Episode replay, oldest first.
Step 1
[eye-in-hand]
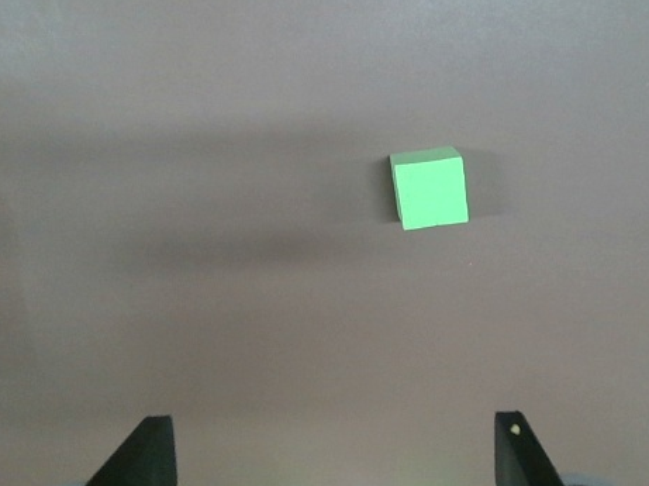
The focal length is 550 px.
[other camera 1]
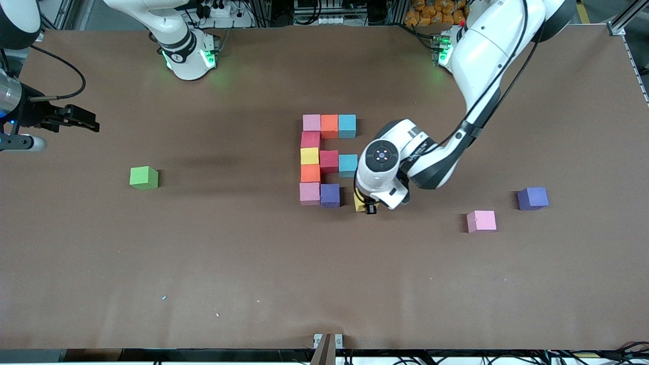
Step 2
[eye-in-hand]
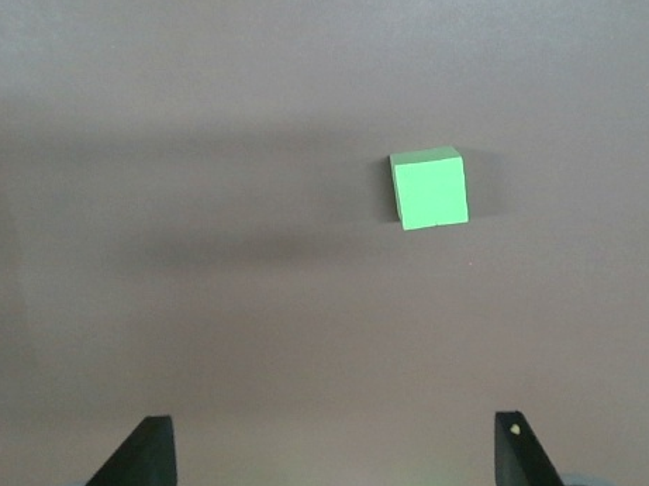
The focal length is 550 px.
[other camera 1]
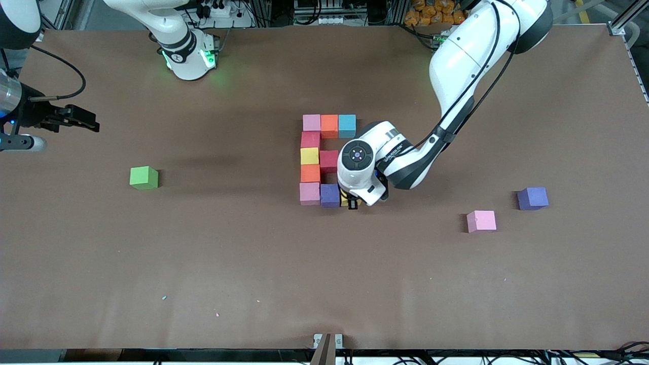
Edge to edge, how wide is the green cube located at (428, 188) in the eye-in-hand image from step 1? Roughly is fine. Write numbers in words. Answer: sixty-two millimetres
